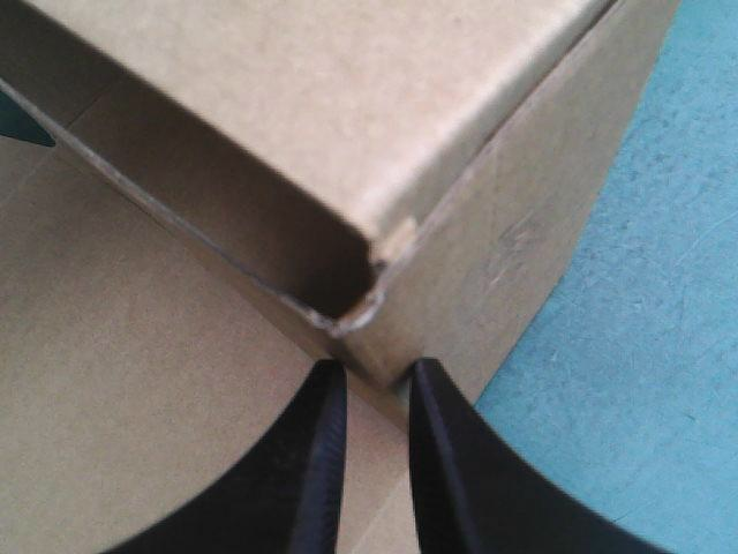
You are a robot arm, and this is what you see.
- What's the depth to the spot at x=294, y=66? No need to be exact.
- 9 centimetres
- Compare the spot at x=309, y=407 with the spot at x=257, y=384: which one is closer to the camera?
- the spot at x=309, y=407
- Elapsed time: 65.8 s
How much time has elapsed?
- The elapsed time is 65.8 seconds.
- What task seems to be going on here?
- The gripper seems to be handling or closing a cardboard box.
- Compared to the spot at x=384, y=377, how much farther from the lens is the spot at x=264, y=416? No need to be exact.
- 15 centimetres
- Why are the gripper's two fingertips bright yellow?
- They aren't yellow; they're black.
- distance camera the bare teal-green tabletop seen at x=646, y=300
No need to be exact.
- 25 centimetres
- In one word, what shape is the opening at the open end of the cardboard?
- Rectangular
